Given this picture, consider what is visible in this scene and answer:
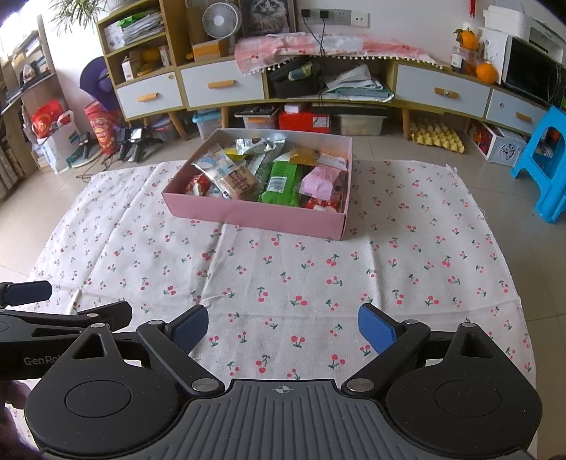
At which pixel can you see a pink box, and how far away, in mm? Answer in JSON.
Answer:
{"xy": [254, 214], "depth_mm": 322}

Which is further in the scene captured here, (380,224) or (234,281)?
(380,224)

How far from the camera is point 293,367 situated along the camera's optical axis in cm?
22.6

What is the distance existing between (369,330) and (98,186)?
22.79 inches

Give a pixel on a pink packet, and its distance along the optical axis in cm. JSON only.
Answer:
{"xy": [320, 182], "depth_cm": 31.4}

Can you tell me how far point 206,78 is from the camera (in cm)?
92.4

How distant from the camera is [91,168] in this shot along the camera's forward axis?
3.950ft

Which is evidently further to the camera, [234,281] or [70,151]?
[70,151]

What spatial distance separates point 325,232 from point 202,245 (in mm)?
154

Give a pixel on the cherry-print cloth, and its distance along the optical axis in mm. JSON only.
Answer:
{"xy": [318, 269], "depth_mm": 297}

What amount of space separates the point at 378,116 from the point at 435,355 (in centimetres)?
115.5

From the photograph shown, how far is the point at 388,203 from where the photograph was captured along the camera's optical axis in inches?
14.09

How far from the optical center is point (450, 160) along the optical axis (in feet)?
3.19

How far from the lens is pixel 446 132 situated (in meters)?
1.07

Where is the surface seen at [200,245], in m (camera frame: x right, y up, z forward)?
(-0.106, -0.002, 0.325)

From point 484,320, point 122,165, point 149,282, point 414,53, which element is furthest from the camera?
point 122,165

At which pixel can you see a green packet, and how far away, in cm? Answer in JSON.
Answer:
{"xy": [281, 184], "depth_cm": 32.3}

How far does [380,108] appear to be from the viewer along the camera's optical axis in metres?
0.97

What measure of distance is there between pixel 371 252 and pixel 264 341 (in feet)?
0.53

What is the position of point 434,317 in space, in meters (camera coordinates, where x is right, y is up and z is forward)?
(0.161, -0.079, 0.242)

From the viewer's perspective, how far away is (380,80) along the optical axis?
3.089ft
